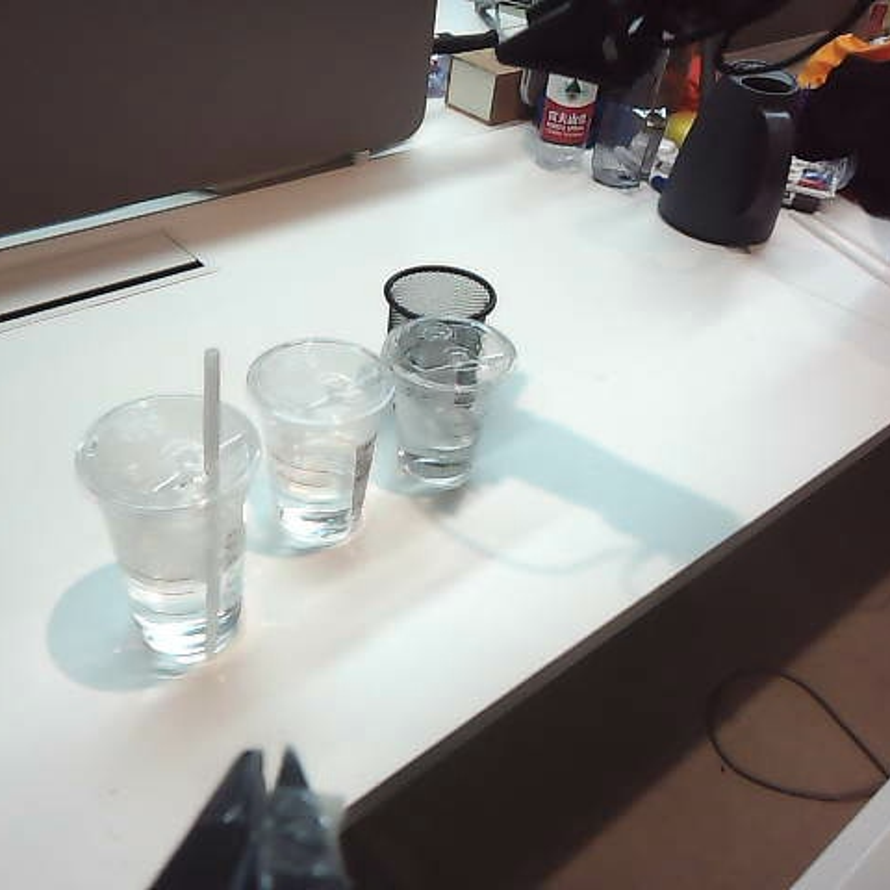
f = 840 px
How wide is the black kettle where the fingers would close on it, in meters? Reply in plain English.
Just about 0.117 metres.

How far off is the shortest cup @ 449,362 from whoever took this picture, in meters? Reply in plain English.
Its depth is about 0.601 metres.

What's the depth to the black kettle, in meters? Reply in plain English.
0.951 metres from the camera.

